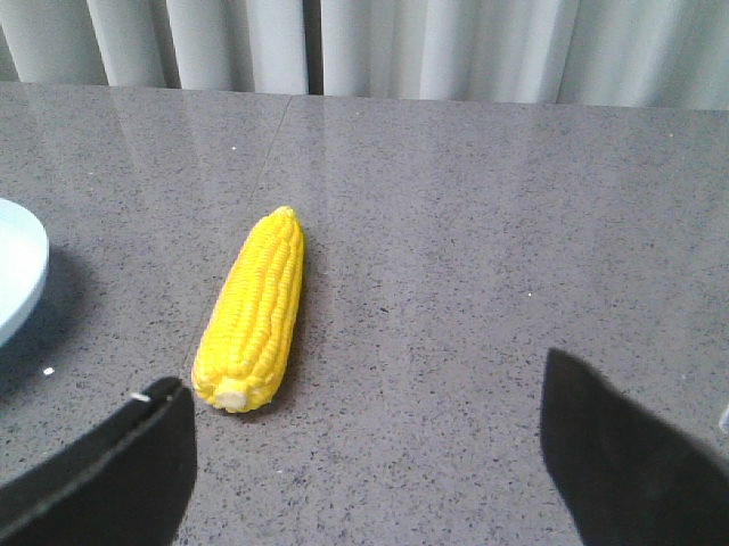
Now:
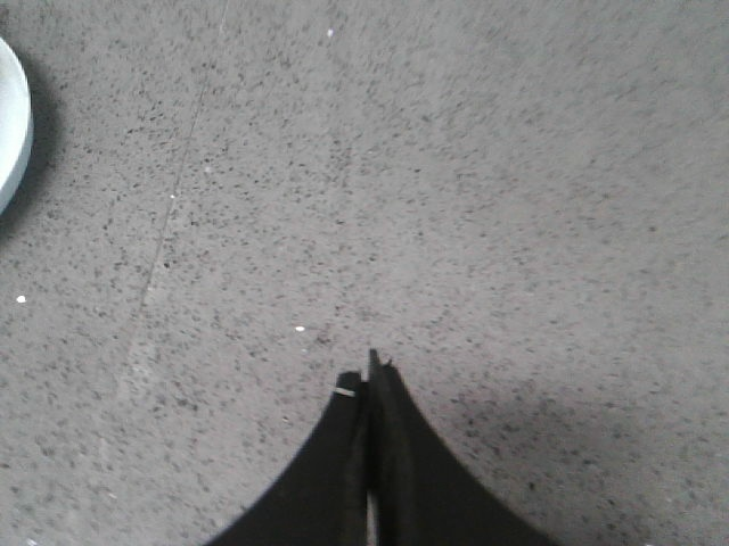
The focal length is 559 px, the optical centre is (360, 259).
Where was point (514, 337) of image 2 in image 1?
[463, 472]
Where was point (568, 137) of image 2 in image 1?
[497, 318]
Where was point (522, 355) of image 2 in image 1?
[471, 487]
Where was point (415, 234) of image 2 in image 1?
[377, 392]
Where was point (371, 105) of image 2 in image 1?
[342, 299]
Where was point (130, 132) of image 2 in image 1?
[151, 323]
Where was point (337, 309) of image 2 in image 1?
[312, 453]
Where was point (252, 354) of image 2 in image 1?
[237, 492]
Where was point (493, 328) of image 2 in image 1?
[445, 465]
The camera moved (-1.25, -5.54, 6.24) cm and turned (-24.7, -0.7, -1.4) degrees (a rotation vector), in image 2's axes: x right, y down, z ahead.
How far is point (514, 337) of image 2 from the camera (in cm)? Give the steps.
In image 1: (463, 472)
Lens distortion: small
Without the rotation = (463, 472) rotated by (24.7, 0.7, 1.4) degrees = (461, 224)
Shift in y = 224 - 337 = -113 px
Pixels from centre = 224 - 259 = -35 px
Depth = (focal length * move down - pixels from centre * move ahead) / shift = (559 * (-5.54) - (-35) * 6.24) / (-113) = (-3096.86 - (-218.4)) / (-113) = -2878.46 / (-113) = 25.5 cm
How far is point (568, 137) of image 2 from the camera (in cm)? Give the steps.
In image 1: (497, 318)
Lens distortion: small
Without the rotation = (497, 318) rotated by (24.7, 0.7, 1.4) degrees = (513, 74)
Shift in y = 74 - 137 = -63 px
Pixels from centre = 74 - 259 = -185 px
Depth = (focal length * move down - pixels from centre * move ahead) / shift = (559 * (-5.54) - (-185) * 6.24) / (-63) = (-3096.86 - (-1154.4)) / (-63) = -1942.46 / (-63) = 30.8 cm
